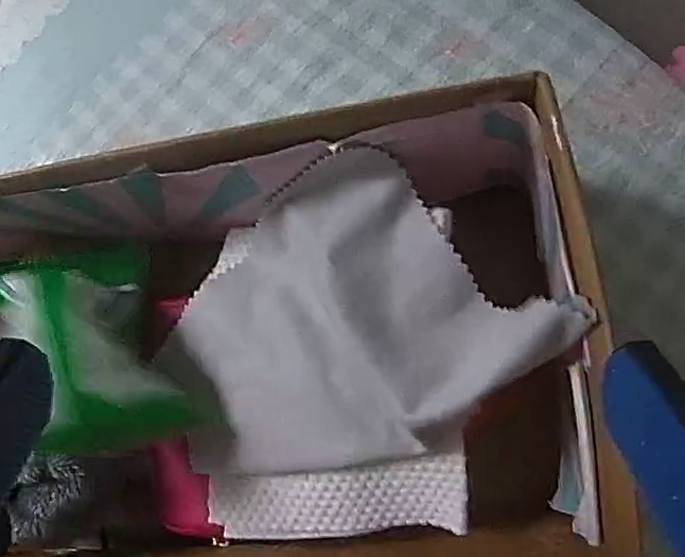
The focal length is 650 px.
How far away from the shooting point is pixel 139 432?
225mm

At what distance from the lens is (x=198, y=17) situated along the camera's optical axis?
32.3 cm

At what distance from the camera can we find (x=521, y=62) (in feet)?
0.950

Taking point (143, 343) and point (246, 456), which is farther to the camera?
point (143, 343)

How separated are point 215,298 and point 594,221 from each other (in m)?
0.165

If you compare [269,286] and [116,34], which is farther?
[116,34]

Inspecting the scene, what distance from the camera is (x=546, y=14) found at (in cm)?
29.4

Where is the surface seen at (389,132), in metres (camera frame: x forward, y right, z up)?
(0.202, 0.015, 0.046)

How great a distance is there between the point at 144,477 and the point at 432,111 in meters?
0.183

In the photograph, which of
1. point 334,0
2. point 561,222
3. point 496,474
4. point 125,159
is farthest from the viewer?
point 334,0

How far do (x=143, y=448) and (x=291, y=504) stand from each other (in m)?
0.068

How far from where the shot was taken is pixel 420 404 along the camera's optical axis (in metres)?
0.193

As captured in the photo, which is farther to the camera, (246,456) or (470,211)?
(470,211)

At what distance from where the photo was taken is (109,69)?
329 mm

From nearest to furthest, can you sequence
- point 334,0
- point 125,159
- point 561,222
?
1. point 561,222
2. point 125,159
3. point 334,0

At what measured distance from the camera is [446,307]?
20.2cm

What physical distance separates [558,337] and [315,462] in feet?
0.305

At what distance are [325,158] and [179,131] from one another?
0.434 feet

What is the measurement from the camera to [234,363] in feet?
0.760

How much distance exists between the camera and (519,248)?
0.850ft

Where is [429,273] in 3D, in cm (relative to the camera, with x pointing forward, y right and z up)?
(20.5, 2.8, 0.1)

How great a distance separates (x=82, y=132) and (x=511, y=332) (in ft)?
0.844

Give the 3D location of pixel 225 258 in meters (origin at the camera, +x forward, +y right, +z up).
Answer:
(0.251, -0.045, 0.007)
